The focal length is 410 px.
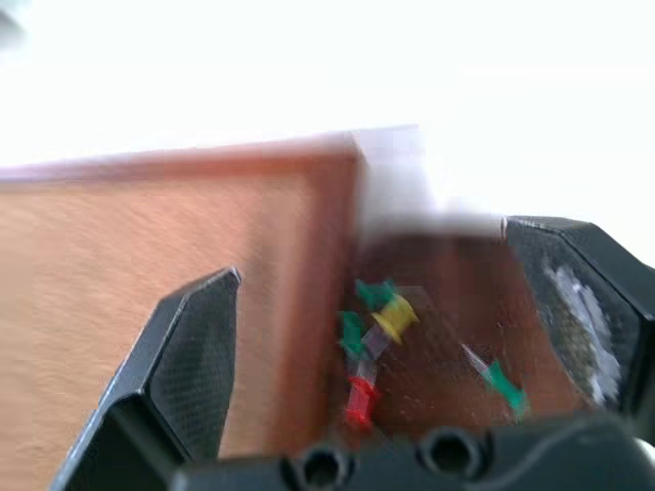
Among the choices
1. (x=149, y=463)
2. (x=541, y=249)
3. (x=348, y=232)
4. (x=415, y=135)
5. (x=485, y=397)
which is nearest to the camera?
(x=149, y=463)

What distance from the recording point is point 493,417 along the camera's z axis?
13.4cm

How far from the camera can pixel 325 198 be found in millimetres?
185

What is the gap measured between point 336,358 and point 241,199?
0.292 feet

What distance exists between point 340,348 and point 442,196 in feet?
0.272

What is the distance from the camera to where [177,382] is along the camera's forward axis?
0.068 m

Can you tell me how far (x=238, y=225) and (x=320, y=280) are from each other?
0.165ft

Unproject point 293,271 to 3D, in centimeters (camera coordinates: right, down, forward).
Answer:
(-1.3, 1.1, 17.3)

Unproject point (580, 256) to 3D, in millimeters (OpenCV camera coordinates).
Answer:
(45, 2, 71)

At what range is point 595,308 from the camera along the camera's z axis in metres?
0.068

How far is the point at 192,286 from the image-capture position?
0.087 m

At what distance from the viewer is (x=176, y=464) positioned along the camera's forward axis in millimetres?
65

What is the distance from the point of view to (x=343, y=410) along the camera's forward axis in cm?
14.9

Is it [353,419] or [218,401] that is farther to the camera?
[353,419]

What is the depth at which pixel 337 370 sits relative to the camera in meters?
0.155

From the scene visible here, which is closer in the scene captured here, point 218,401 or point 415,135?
point 218,401

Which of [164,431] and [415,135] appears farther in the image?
[415,135]

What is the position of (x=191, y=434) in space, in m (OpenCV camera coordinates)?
(-0.023, 0.033, 0.069)

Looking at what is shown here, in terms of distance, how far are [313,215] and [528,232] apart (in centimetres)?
10.7

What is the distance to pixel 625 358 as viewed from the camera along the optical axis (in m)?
0.063

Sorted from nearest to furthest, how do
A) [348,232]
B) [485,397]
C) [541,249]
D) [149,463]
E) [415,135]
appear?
1. [149,463]
2. [541,249]
3. [485,397]
4. [348,232]
5. [415,135]
